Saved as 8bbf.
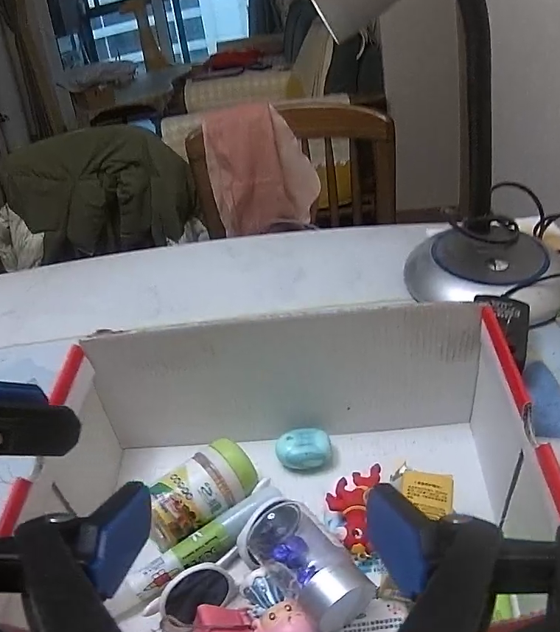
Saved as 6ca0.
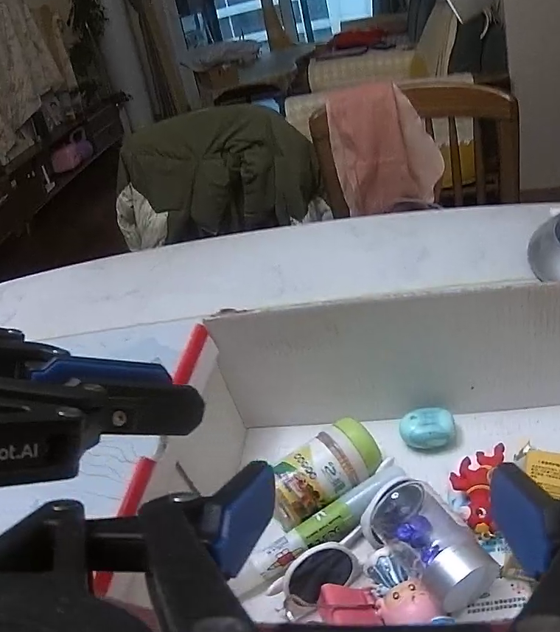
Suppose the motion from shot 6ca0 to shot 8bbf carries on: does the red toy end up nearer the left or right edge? left
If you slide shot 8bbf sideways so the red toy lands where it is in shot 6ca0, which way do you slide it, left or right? right
